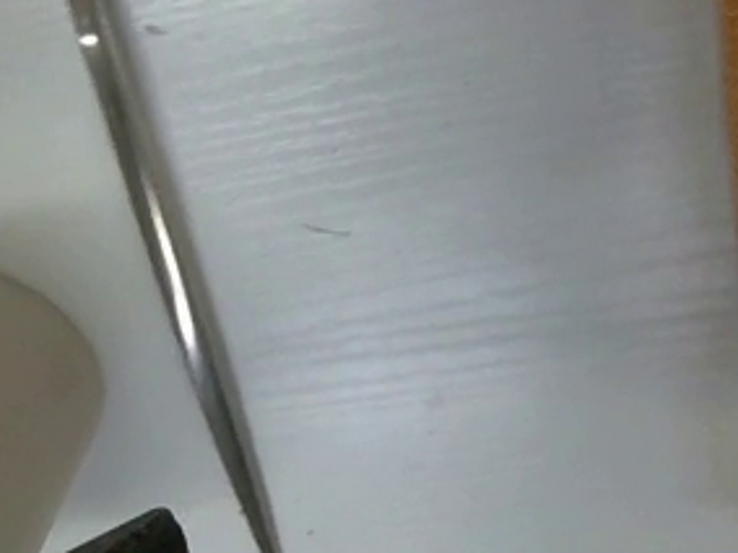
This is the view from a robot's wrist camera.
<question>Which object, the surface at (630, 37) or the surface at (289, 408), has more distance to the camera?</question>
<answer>surface at (289, 408)</answer>
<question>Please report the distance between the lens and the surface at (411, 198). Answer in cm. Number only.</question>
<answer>24.5</answer>
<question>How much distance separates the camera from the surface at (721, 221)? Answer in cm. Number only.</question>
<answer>23.5</answer>
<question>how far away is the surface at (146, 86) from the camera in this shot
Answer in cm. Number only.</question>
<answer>24.4</answer>
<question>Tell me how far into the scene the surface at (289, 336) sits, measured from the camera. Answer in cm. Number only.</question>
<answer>26.3</answer>
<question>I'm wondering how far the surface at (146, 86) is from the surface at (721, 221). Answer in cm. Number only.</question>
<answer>13.5</answer>
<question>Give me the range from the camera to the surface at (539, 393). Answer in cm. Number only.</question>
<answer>26.0</answer>
